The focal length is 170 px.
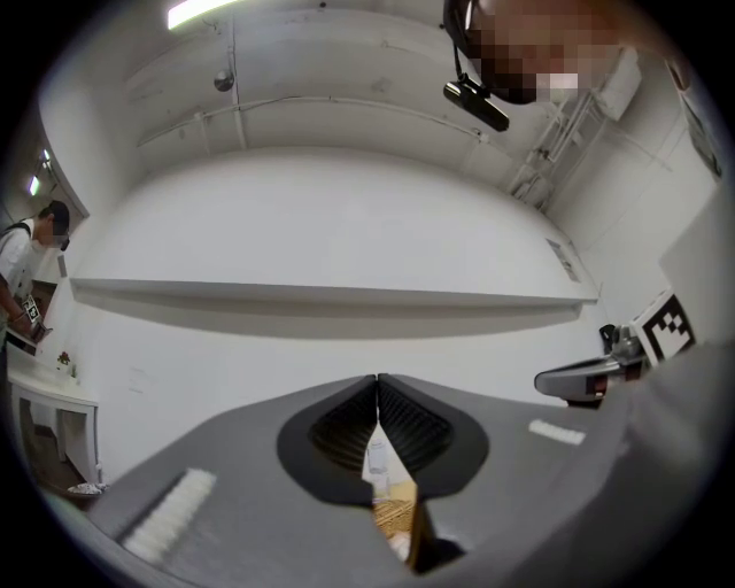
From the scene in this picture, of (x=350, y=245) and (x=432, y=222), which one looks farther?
(x=432, y=222)

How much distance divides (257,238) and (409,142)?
167.0 centimetres

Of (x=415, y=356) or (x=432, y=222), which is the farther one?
(x=432, y=222)

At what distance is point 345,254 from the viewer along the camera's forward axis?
694 mm

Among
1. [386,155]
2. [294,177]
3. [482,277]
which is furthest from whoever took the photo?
[386,155]

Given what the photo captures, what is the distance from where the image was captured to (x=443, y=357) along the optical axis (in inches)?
27.92

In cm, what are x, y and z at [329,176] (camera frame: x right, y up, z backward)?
(-27.5, 78.6, -103.3)

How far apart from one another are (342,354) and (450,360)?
477 millimetres

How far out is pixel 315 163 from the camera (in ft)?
3.68

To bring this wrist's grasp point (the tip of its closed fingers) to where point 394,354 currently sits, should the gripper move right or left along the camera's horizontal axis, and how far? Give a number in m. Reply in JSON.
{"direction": "right", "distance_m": 0.095}

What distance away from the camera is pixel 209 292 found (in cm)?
58.3

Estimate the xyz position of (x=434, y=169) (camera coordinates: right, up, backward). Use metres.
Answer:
(0.665, 1.253, -1.492)

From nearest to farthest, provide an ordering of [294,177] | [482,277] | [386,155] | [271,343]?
[271,343], [482,277], [294,177], [386,155]

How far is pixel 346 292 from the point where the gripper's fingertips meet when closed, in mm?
545

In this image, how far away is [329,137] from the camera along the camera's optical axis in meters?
1.29

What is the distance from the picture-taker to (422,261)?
2.463 ft

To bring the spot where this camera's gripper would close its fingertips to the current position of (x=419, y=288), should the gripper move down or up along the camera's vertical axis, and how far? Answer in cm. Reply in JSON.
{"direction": "up", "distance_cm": 6.5}

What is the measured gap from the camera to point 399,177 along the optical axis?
1.20 m

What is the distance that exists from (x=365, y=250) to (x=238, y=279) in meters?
0.52

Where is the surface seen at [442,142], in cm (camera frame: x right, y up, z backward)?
(73.5, 150.0, -134.4)

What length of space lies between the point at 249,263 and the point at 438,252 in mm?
836

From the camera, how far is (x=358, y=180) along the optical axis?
105.2 cm

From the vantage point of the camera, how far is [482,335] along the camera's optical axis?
0.80 metres

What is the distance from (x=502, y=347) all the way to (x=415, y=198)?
1.05 metres

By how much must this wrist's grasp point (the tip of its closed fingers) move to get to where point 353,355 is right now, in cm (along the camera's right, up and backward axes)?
(-7.3, -19.8, -54.7)

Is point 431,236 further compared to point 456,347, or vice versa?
point 431,236

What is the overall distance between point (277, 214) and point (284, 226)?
117mm
